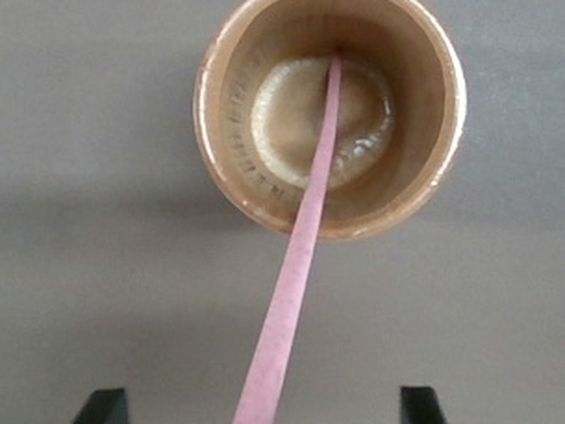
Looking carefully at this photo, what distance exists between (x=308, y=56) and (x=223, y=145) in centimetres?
10.8

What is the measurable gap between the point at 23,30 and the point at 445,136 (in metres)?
0.22

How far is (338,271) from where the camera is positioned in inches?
13.59

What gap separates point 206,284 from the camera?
1.143ft

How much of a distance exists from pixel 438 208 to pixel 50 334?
0.20m

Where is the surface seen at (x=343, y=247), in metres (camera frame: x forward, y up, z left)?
(0.344, -0.016, -0.029)

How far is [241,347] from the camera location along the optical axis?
350mm

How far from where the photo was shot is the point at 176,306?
35.0cm

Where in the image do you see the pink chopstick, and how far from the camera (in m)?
(289,284), 0.194 m

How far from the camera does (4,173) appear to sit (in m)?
0.35

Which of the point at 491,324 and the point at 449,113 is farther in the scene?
the point at 491,324

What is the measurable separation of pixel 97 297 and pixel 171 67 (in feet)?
0.38

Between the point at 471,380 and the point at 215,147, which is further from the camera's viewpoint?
the point at 471,380

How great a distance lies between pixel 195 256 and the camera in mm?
347

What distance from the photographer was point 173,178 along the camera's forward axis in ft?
1.13

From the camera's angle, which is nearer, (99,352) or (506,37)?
(506,37)

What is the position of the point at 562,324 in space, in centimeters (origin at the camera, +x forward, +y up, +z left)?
(34.3, -5.4, -13.4)

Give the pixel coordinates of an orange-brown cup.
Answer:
(238,108)

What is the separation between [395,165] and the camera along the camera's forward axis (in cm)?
27.4
